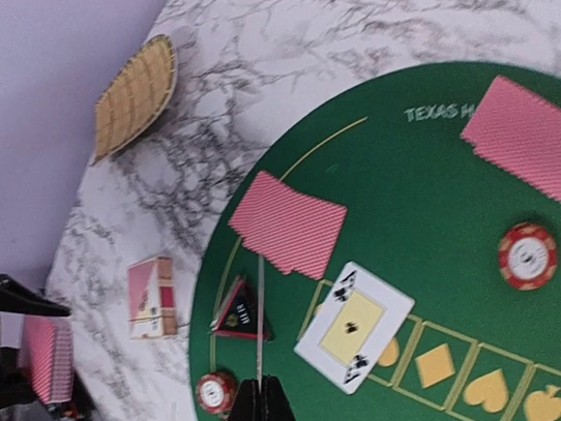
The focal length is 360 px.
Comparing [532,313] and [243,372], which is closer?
[532,313]

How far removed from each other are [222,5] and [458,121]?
37.6cm

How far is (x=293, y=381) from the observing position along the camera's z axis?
28.1 cm

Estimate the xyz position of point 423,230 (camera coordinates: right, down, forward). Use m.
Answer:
(0.107, 0.014, 0.253)

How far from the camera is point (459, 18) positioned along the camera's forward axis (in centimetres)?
26.6

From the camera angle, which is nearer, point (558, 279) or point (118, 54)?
point (558, 279)

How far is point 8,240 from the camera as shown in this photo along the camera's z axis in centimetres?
53.8

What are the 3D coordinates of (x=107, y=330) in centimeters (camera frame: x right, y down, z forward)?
(-24.4, 17.1, 44.5)

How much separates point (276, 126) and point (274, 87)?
0.049 metres

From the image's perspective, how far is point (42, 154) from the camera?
20.95 inches

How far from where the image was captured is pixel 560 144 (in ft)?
0.670

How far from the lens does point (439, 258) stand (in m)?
0.242

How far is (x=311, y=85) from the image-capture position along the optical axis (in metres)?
0.340

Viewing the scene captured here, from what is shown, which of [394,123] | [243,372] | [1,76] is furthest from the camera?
[1,76]

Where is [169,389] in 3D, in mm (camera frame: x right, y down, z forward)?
(-125, 205, 359)

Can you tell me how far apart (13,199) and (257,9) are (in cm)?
52.4

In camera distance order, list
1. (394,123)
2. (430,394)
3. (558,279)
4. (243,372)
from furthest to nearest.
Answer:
(243,372) > (394,123) > (430,394) > (558,279)

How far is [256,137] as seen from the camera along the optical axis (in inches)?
14.34

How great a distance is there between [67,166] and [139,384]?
0.418 m

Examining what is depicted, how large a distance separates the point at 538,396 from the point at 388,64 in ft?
0.967

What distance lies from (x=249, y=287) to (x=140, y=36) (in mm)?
522

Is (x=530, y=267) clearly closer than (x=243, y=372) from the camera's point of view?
Yes

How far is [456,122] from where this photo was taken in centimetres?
25.3
